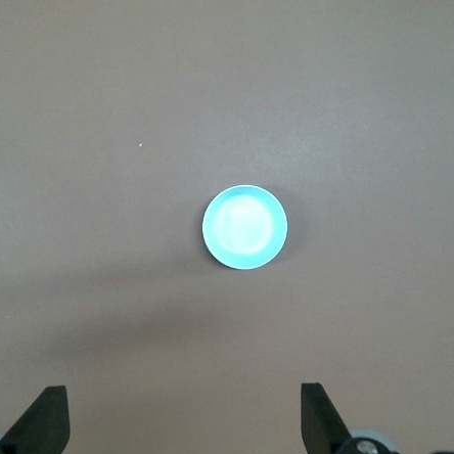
[request] In the tool frame, what's the up-or-down component of the offset to the blue bowl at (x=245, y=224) from the tool axis?
1) 44 mm down 2) 44 mm up
[reply] 2) 44 mm up
[request] How far ahead, along the approach direction, is the blue bowl from the gripper fingers?
1) 2030 mm 2) 431 mm 3) 936 mm
[reply] 2) 431 mm
[request] From the wrist camera view, is the blue bowl on the gripper's left side?
1) Yes 2) No
[reply] 2) No
